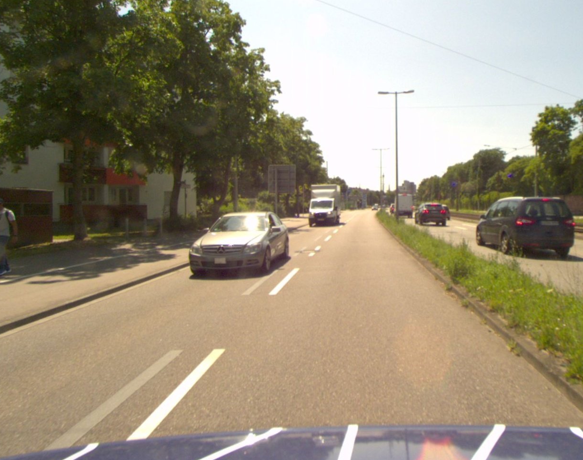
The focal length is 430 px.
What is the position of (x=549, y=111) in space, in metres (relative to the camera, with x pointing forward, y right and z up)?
(46.87, 30.77, 14.08)

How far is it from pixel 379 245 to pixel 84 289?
468 inches

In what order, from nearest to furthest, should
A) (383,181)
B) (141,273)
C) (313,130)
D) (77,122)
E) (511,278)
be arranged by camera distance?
(511,278) → (141,273) → (77,122) → (383,181) → (313,130)

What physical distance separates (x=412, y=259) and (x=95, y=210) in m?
26.4

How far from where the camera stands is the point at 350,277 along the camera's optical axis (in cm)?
1030

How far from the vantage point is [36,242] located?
62.2 ft

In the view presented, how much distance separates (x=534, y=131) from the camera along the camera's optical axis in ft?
151

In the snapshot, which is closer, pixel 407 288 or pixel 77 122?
pixel 407 288

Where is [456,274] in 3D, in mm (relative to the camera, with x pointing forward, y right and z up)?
(7287, 2926, -778)

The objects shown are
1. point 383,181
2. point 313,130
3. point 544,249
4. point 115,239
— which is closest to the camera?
point 544,249

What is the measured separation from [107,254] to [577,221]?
1429 centimetres

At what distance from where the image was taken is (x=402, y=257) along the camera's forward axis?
13.9m

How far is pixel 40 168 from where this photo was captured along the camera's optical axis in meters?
30.4

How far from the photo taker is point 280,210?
50835 millimetres

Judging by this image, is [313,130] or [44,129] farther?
[313,130]

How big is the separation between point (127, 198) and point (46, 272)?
24847 millimetres

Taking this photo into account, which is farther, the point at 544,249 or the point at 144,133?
the point at 144,133

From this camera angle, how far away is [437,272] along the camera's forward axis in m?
9.17

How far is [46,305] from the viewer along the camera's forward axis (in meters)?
8.04

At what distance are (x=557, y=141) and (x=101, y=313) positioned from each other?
165ft

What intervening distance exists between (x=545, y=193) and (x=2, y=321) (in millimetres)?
60922

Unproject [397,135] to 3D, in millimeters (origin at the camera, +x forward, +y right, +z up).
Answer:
(26648, 6924, 5992)

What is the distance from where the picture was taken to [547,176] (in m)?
49.5
